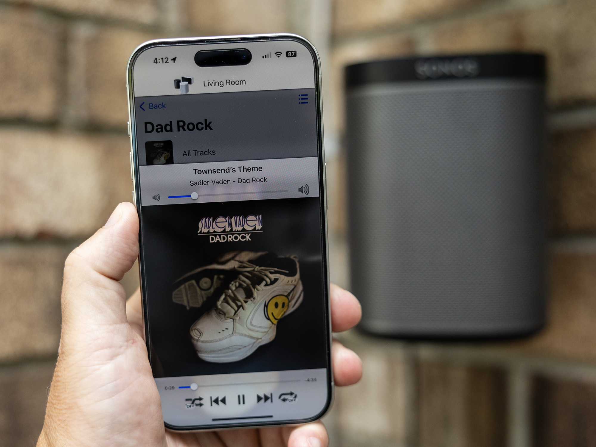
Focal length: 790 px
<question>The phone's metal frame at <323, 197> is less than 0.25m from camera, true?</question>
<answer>No.</answer>
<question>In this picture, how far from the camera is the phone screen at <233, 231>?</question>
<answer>About 0.350m.</answer>
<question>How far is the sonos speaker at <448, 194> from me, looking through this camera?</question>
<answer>About 0.387m.</answer>
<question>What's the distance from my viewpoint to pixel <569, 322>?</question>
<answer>About 0.414m.</answer>
